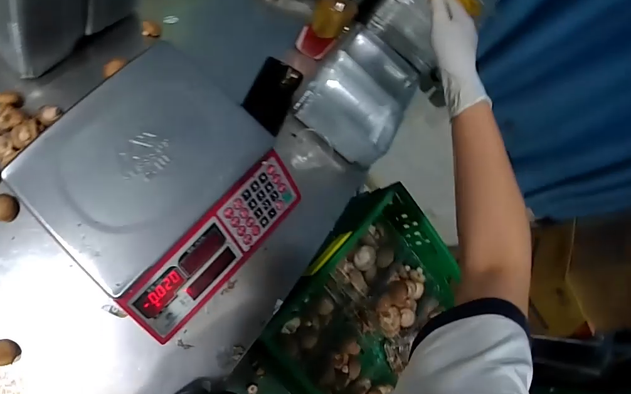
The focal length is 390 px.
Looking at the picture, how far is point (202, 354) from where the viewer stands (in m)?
0.500

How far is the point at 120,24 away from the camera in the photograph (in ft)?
1.940

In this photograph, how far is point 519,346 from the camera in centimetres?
25.8

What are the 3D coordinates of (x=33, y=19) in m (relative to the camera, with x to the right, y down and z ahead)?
(-0.333, -0.243, 0.354)

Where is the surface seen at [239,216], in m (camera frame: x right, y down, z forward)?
(-0.102, 0.026, 0.513)

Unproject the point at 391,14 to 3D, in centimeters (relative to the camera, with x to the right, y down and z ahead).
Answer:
(17.5, -36.1, 70.9)

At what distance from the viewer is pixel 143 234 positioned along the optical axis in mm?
411

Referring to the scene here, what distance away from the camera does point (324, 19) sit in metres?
0.636

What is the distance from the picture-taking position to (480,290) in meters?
0.331

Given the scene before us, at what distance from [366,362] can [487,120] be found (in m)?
0.644

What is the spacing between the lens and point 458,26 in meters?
0.410

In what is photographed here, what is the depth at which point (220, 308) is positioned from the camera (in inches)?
20.89

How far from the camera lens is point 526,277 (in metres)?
0.328
